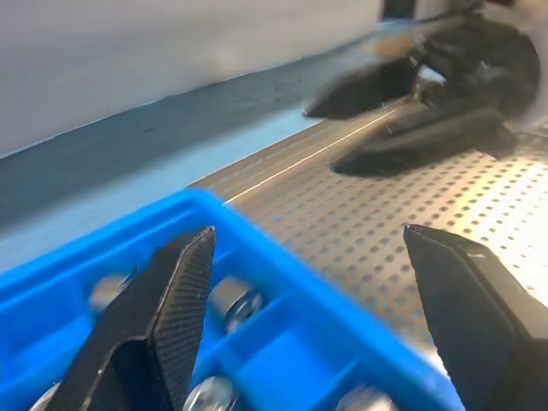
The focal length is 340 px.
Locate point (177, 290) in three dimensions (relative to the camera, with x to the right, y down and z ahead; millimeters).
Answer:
(-21, 18, 72)

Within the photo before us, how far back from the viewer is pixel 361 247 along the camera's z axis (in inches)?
11.31

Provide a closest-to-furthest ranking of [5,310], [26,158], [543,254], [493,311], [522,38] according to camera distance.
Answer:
[493,311] < [522,38] < [5,310] < [543,254] < [26,158]

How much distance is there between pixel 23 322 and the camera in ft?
0.707

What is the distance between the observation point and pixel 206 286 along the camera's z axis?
0.095m

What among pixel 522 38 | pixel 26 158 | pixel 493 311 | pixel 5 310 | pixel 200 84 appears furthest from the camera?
pixel 200 84

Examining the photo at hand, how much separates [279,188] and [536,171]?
0.276m

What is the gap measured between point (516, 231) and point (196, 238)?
29.9 centimetres

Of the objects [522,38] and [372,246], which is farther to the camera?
[372,246]

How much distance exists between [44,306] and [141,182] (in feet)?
0.711

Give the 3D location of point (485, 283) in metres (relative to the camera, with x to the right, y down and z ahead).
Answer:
(0.044, 0.016, 0.069)

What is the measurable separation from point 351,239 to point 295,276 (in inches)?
4.54

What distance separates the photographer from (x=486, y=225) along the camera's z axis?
0.294 meters

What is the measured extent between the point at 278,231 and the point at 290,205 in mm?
42

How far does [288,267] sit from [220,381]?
0.072 meters

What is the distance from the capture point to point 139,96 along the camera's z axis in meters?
0.577

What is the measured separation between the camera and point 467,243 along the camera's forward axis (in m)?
0.082

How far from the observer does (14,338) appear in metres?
0.210

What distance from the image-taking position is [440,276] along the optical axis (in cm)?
8.4

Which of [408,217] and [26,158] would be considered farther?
[26,158]

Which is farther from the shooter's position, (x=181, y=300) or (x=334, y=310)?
(x=334, y=310)

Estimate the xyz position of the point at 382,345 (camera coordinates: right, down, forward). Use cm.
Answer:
(5.1, 6.5, 15.7)

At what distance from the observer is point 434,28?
17.3cm
